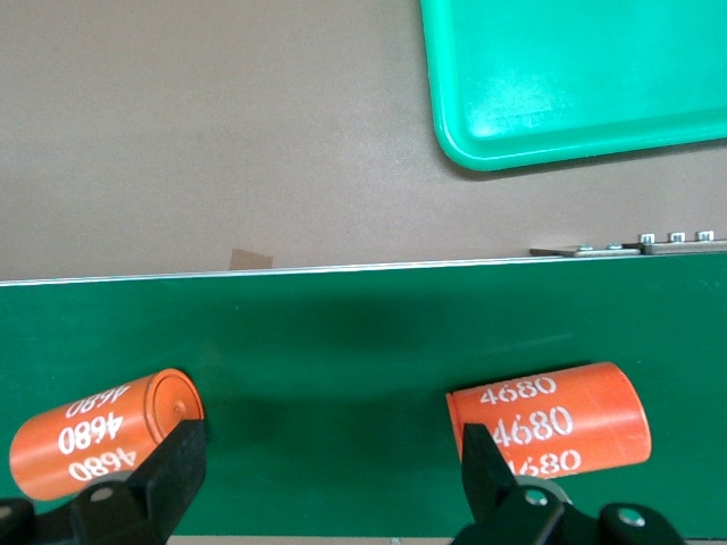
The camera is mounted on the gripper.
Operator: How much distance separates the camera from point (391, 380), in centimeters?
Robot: About 23.2 cm.
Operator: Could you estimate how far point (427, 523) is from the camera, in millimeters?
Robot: That's 237 mm.
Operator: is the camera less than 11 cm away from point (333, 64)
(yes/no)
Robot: no
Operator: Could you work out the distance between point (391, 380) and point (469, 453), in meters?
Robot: approx 0.098 m
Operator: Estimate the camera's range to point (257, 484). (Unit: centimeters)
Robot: Looks like 24.2 cm.
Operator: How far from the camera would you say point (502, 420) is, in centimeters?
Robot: That's 19.3 cm.
